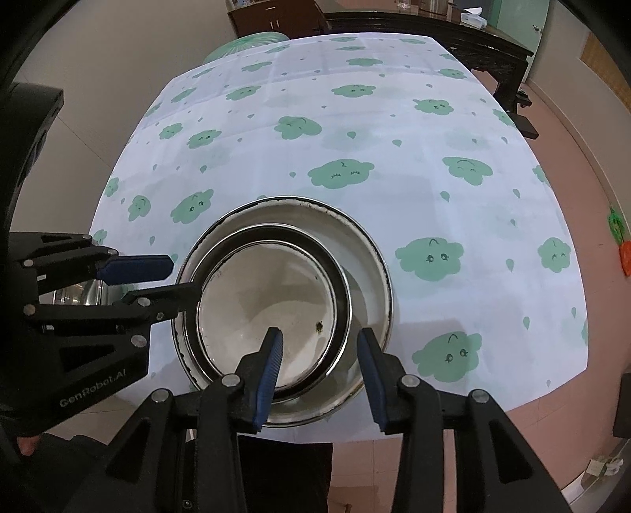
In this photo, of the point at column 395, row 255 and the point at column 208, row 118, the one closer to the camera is the point at column 395, row 255.
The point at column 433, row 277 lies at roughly 202 millimeters from the camera.
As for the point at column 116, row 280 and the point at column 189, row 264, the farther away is the point at column 189, row 264.
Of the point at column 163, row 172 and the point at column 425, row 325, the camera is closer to the point at column 425, row 325.
